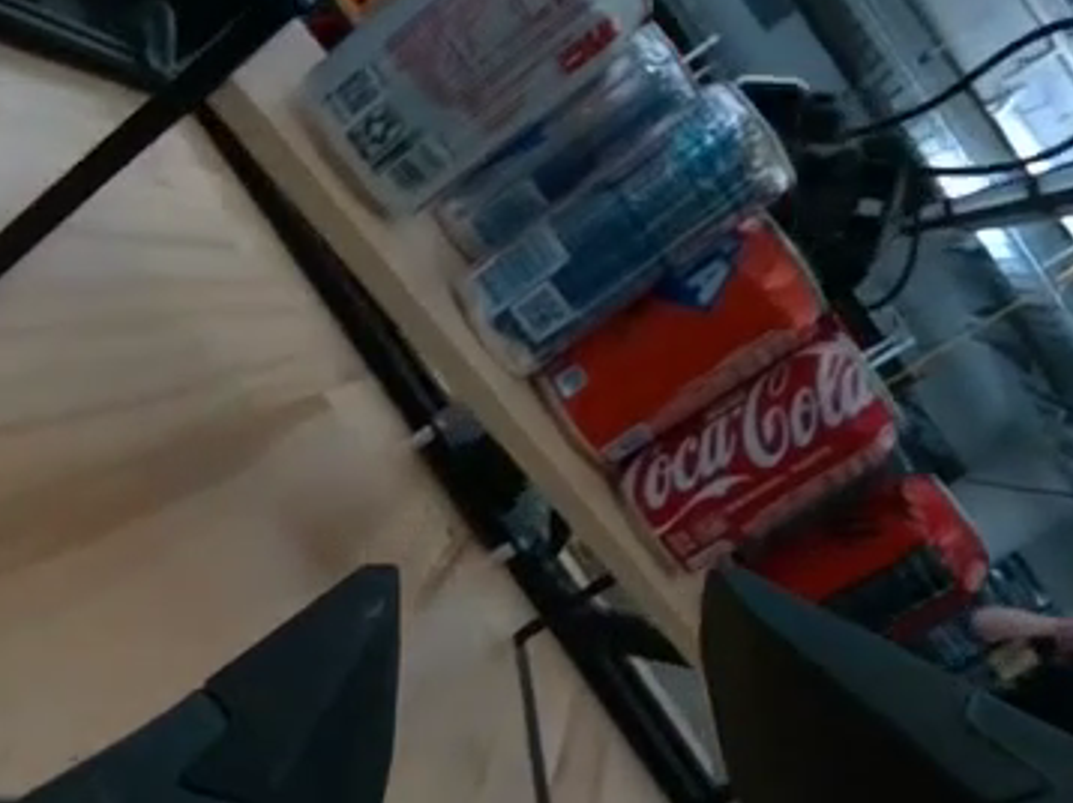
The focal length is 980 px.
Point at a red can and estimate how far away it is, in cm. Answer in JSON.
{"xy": [792, 435], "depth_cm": 41.7}
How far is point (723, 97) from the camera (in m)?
0.38
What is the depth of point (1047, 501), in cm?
405.5
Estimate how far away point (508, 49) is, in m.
0.33
